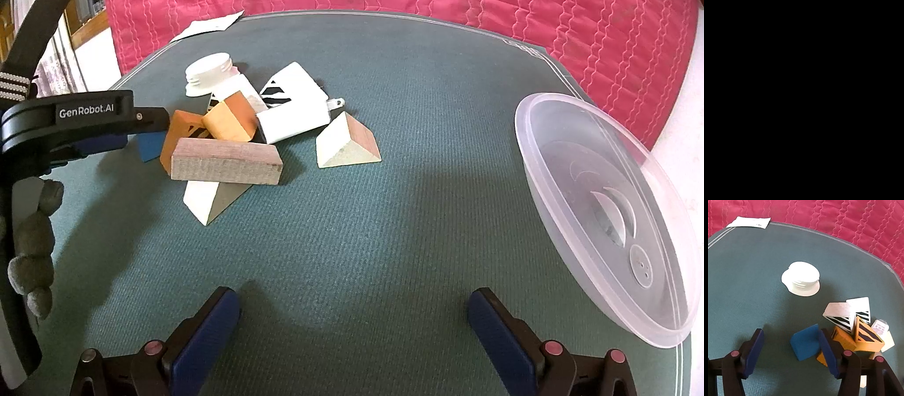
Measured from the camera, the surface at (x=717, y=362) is 2.2 inches away.
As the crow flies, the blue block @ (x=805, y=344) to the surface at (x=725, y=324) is 3.8 inches.
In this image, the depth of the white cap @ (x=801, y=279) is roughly 6.5 inches.
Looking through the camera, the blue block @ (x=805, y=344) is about 4.4 inches away.
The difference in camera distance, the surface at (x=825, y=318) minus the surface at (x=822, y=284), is -1.8 inches.
